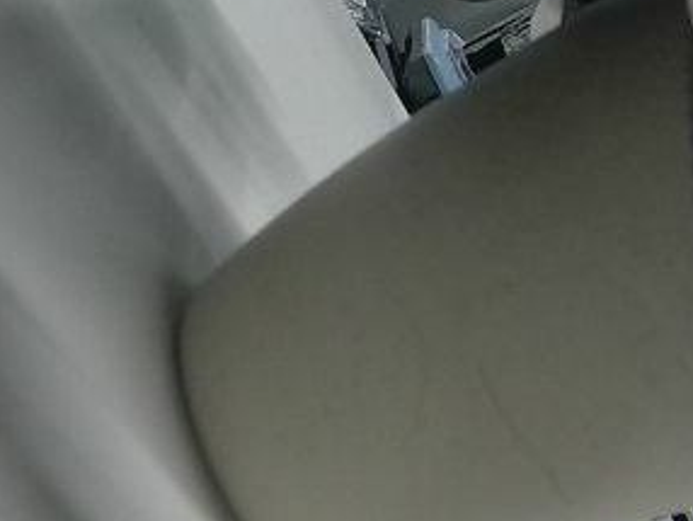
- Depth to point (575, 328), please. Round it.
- The distance between the camera and point (575, 328) comes out to 13 cm.
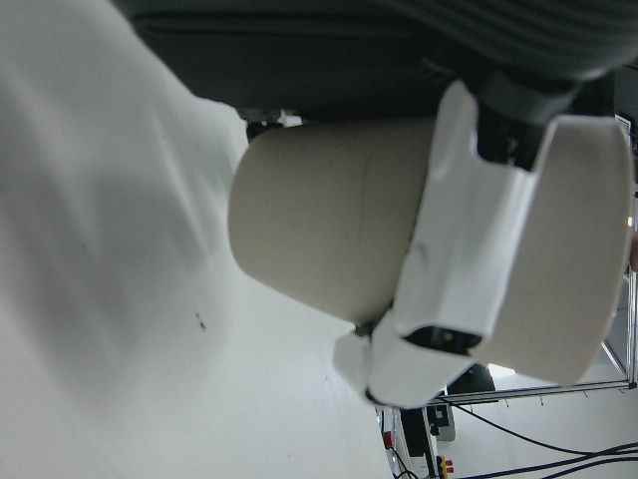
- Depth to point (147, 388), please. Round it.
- The distance between the camera and point (147, 388) comes out to 18 cm.
